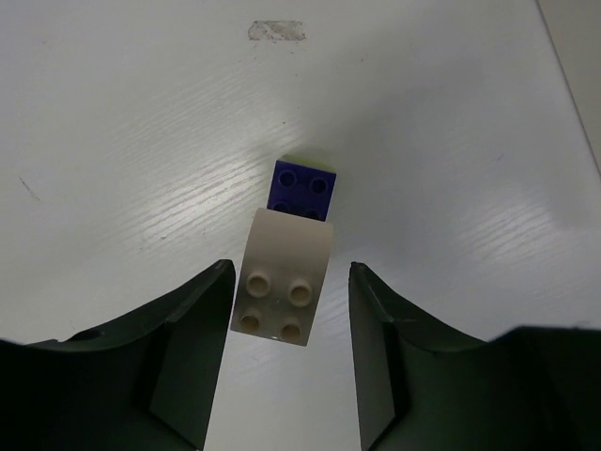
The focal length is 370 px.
**Tell me how far into the scene the surface at x=469, y=127 sits, measured from the camera.**
0.204 m

**what is distance of the surface at x=9, y=214 to the camera**
0.226 m

**Can you measure the surface at x=496, y=234 to the surface at x=297, y=386?**
0.161 m

**How far does the surface at x=558, y=144 lie from the point of view of this shot?**
0.204 m

**is the camera less than 0.2 m away from the surface at x=297, y=386
Write 1 for yes and 0 for no.**
0

**From where this photo was taken, how far away is the surface at x=496, y=234?**
0.219 m

